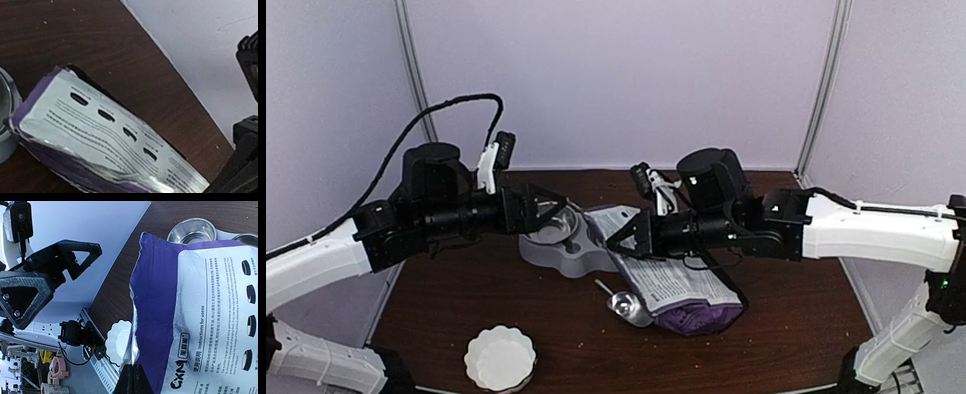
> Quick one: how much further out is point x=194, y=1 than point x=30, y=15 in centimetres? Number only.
22.1
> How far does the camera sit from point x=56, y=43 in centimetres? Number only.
55.8
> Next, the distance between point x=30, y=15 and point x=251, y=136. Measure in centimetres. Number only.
49.5
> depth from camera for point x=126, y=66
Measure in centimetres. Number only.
66.0
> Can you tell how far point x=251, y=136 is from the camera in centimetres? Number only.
20.7
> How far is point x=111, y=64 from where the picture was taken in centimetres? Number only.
63.1
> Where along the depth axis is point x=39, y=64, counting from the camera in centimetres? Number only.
49.8
